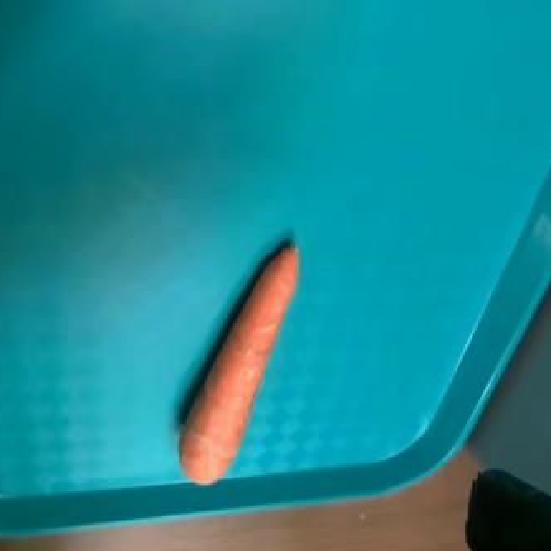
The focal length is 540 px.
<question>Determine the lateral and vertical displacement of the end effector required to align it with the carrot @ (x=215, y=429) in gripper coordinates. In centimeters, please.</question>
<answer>0.1 cm to the right, then 9.3 cm down</answer>
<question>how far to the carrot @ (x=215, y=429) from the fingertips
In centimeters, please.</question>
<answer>15.9 cm</answer>
